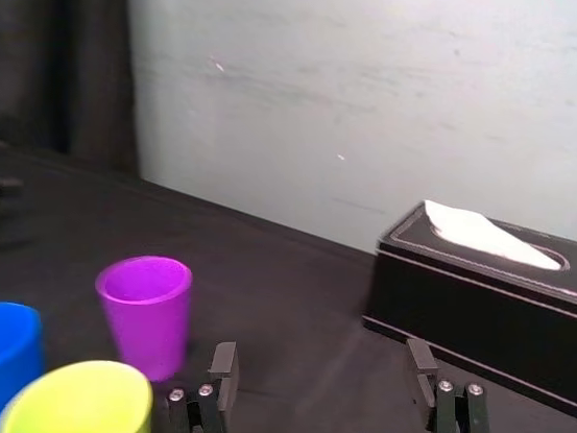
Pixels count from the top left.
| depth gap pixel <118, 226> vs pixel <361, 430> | 27.4 centimetres |
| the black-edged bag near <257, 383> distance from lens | not in this picture |
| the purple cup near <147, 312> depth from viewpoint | 27.9 centimetres |
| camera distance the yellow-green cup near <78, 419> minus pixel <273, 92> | -63.5 centimetres |
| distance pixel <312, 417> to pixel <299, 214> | 63.1 centimetres |
